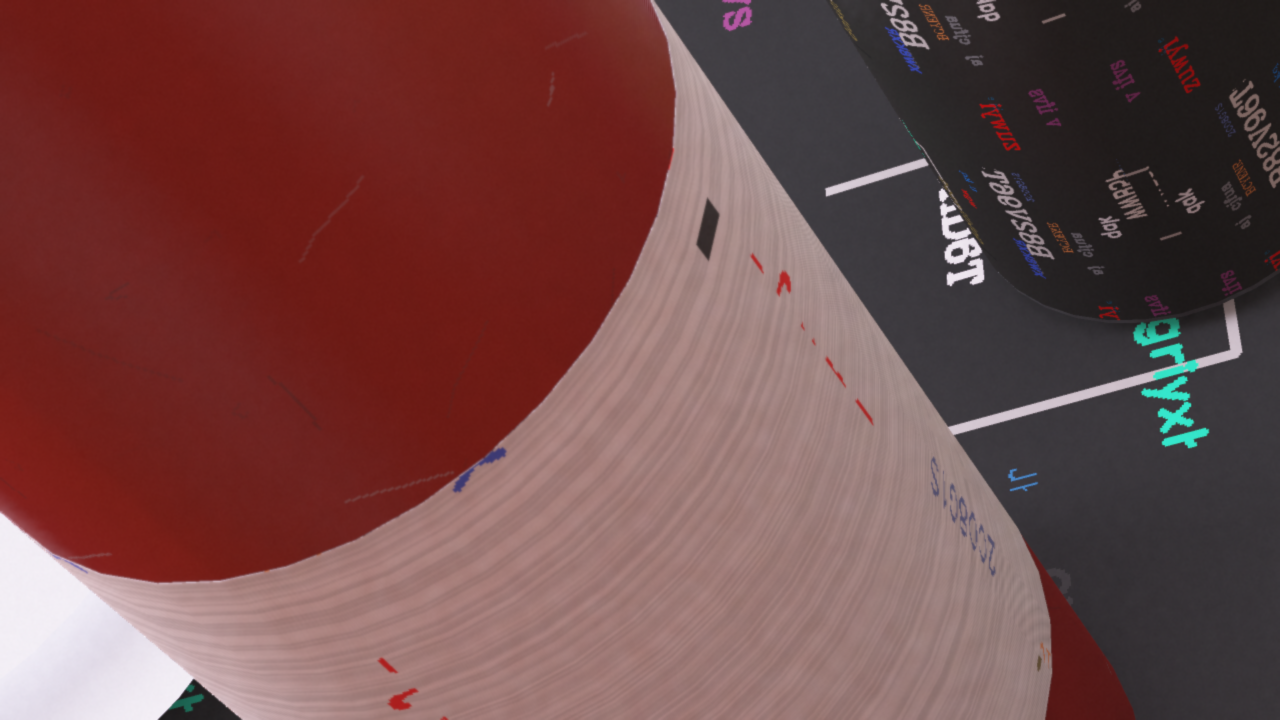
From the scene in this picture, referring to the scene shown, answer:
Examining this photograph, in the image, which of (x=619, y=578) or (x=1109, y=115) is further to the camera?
(x=1109, y=115)

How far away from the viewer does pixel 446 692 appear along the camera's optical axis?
0.320 m

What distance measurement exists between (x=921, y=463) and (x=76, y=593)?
21.5 cm

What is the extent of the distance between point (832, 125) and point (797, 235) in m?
0.179

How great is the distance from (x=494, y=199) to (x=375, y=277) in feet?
0.046

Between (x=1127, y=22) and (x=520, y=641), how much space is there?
0.141 meters

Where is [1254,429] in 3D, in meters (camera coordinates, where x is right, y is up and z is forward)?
(0.090, -0.010, 0.446)

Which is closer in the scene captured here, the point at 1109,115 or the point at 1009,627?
the point at 1009,627

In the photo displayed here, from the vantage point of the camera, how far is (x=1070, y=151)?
42.7cm

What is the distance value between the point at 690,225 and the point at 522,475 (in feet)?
0.103

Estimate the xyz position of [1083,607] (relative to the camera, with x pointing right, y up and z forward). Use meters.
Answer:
(0.064, -0.036, 0.443)

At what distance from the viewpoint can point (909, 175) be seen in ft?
1.648

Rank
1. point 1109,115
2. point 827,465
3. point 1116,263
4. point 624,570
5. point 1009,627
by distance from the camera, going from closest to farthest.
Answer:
point 624,570
point 827,465
point 1009,627
point 1109,115
point 1116,263

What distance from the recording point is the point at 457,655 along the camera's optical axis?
31.5cm

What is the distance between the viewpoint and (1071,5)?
403 millimetres

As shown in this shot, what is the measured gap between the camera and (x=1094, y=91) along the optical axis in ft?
1.367

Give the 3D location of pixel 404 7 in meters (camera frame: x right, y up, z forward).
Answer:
(-0.021, 0.031, 0.268)

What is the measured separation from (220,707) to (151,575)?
0.204 m

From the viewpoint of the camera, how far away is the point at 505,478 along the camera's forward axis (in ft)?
0.982

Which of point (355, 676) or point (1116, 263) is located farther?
point (1116, 263)

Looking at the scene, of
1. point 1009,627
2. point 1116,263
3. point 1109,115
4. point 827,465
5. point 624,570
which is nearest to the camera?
point 624,570

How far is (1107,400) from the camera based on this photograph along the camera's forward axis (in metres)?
0.461

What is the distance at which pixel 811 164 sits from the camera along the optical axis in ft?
1.684
